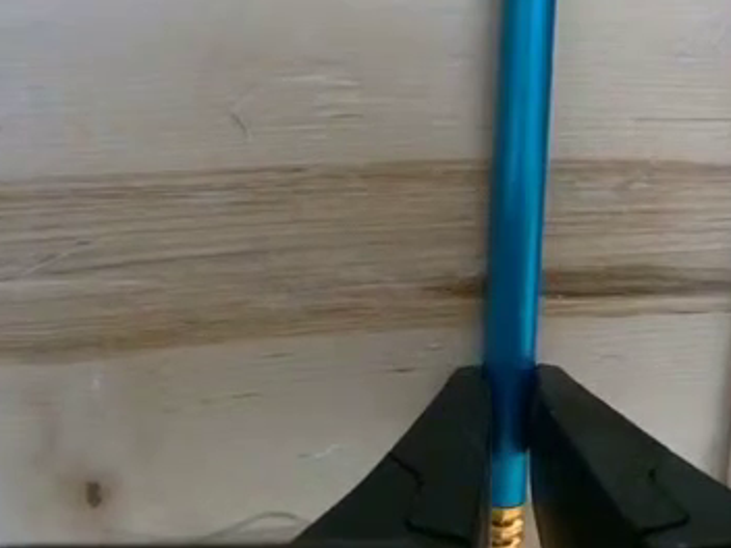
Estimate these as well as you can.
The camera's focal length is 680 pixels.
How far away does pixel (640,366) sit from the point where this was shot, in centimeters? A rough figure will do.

11 centimeters.

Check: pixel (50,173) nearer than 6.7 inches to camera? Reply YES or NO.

YES.

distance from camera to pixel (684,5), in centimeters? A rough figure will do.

9 centimeters.

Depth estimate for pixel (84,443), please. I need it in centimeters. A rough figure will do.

11 centimeters.

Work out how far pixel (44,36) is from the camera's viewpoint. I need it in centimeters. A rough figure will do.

9 centimeters.

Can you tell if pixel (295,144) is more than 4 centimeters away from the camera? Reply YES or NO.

YES.

